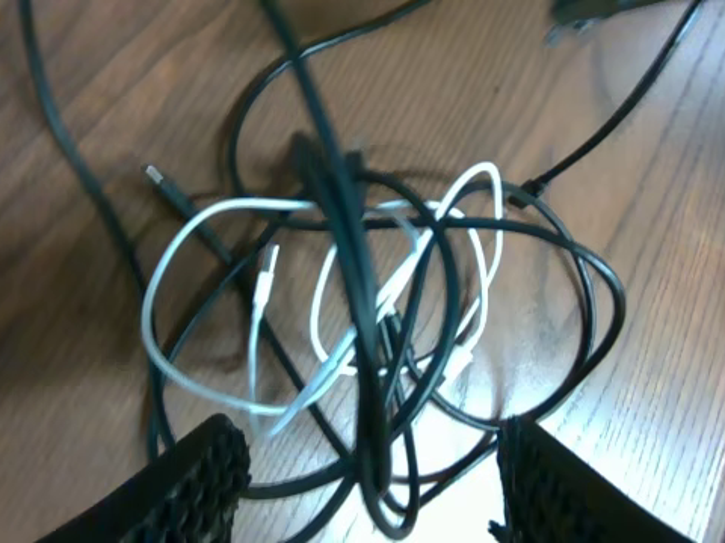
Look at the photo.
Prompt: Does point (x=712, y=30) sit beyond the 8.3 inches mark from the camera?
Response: yep

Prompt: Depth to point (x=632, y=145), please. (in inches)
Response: The depth is 11.6 inches.

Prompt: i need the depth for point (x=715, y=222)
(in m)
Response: Somewhere near 0.302 meters.

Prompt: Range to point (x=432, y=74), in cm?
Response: Depth: 26.4 centimeters.

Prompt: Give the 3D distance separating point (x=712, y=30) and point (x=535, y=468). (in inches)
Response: Straight line: 14.9 inches.

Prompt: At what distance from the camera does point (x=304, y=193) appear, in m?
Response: Approximately 0.236 meters.

